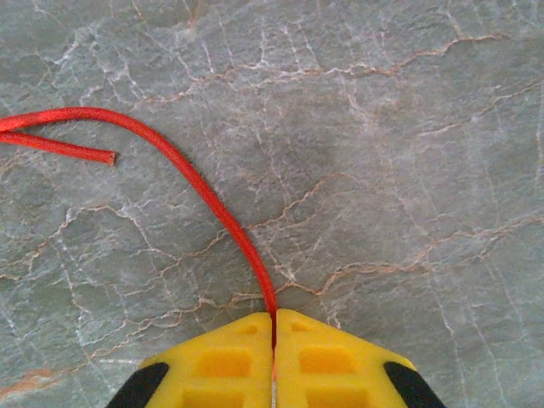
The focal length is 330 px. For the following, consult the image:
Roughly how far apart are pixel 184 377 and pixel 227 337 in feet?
0.05

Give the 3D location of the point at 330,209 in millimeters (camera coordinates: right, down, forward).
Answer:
(15, 2, 91)

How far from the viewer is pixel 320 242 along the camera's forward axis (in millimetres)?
92

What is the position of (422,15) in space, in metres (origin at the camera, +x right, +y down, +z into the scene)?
(0.039, -0.048, 0.086)

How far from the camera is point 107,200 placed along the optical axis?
9.1 centimetres

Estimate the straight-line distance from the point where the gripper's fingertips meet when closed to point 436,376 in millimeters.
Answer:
49

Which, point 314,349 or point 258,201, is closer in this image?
point 314,349

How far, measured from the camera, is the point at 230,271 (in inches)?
3.66

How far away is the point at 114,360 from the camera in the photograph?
9.6 cm

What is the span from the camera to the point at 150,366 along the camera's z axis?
6.2cm

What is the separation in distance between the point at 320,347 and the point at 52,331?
79mm

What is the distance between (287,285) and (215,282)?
2.0 cm

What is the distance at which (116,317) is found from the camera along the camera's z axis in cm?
9.5

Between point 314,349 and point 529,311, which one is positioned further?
point 529,311

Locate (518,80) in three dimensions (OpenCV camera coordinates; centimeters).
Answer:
(6.4, -3.2, 8.7)

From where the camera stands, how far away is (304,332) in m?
0.08

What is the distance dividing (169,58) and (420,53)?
6.6 cm

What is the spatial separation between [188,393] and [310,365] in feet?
0.09

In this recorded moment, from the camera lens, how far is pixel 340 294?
0.09 m

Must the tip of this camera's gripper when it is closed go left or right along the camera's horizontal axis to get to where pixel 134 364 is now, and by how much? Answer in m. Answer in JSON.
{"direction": "left", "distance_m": 0.041}

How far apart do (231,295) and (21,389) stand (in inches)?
2.70

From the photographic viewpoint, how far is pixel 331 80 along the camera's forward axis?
0.09m

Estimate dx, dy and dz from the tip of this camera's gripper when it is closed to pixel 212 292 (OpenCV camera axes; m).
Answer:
(-0.018, -0.009, 0.000)

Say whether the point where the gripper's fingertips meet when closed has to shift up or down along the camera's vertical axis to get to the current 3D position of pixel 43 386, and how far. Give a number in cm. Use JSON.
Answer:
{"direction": "down", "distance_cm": 1.9}
